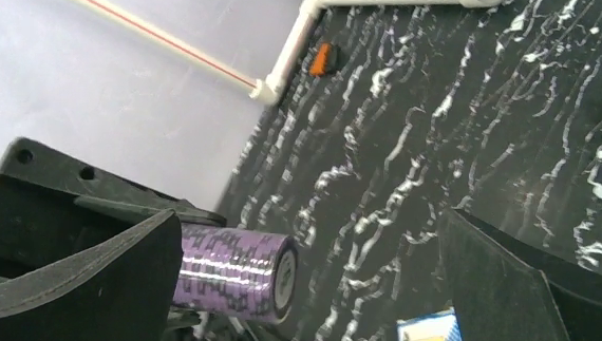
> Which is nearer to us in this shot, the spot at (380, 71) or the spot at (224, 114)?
the spot at (380, 71)
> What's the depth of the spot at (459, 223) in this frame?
0.126 m
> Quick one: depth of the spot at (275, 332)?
0.581 m
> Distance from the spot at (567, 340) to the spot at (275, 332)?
0.543 m
